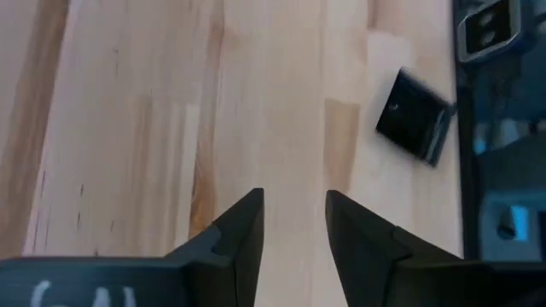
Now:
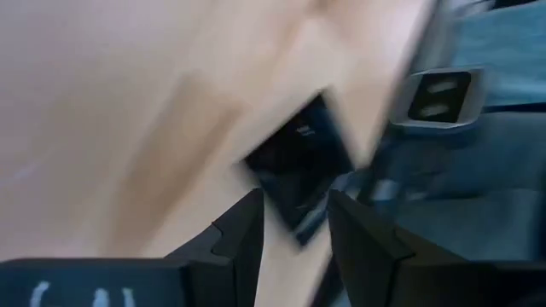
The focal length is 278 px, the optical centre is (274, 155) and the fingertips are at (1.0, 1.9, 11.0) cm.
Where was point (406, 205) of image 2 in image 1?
[497, 114]
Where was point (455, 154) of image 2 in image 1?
[523, 58]
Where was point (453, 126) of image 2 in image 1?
[508, 42]
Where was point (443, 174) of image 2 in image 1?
[520, 78]
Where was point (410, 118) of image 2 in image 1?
[472, 52]
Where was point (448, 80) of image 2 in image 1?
[488, 13]
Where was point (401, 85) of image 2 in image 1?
[454, 38]
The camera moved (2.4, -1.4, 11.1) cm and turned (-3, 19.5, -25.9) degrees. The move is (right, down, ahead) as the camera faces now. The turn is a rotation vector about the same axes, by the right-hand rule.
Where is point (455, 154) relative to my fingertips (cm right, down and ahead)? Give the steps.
Match in image 1: (523, 58)
Lens distortion: small
Without the rotation = (523, 58) rotated by (3, -19.5, 25.9) degrees = (407, 141)
Parallax in x = 407 - 455 = -48 px
Pixels from centre = 407 - 274 = 133 px
Depth = (focal length * move right - pixels from centre * move ahead) / parallax = (278 * 2.4 - 133 * 11.1) / (-48) = (667.2 - 1476.3) / (-48) = -809.1 / (-48) = 16.9 cm
Right of the camera = (x - centre x) * depth / focal length = (455 - 274) * 16.9 / 278 = 11.0 cm
Down from the camera = (y - centre y) * depth / focal length = (154 - 155) * 16.9 / 278 = -0.1 cm
From the fingertips = (right, down, depth) - fingertips = (11.0, -0.1, 16.9) - (1.0, 1.9, 11.0) = (10.0, -2.0, 5.9) cm
Between the fingers? no
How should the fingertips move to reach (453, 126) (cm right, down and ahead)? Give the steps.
Match in image 1: (508, 42)
Lens distortion: small
Without the rotation = (508, 42) rotated by (3, -19.5, 25.9) degrees = (404, 124)
Parallax in x = 404 - 453 = -49 px
Pixels from centre = 404 - 274 = 130 px
Depth = (focal length * move right - pixels from centre * move ahead) / parallax = (278 * 2.4 - 130 * 11.1) / (-49) = (667.2 - 1443) / (-49) = -775.8 / (-49) = 15.8 cm
Right of the camera = (x - centre x) * depth / focal length = (453 - 274) * 15.8 / 278 = 10.2 cm
Down from the camera = (y - centre y) * depth / focal length = (126 - 155) * 15.8 / 278 = -1.6 cm
From the fingertips = (right, down, depth) - fingertips = (10.2, -1.6, 15.8) - (1.0, 1.9, 11.0) = (9.2, -3.5, 4.8) cm
Between the fingers? no
